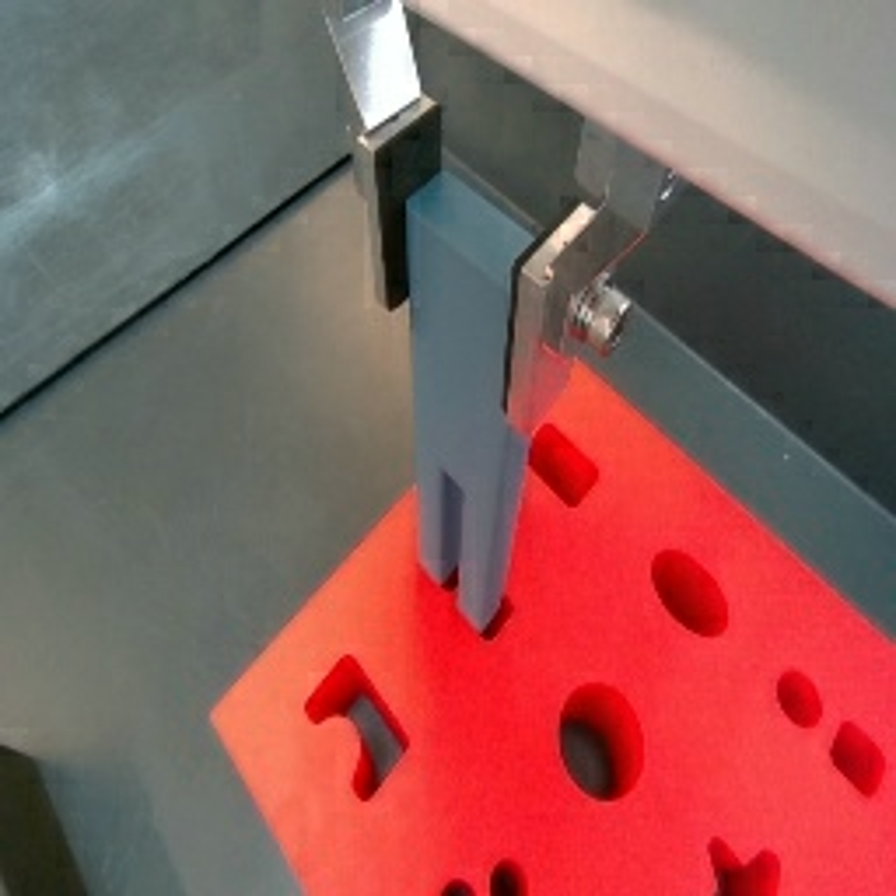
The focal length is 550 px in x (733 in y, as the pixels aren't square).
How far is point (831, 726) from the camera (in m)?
0.224
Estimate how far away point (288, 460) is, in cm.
34.0
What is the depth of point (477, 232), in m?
0.129
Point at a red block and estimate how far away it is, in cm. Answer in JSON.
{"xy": [733, 715], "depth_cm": 22.6}
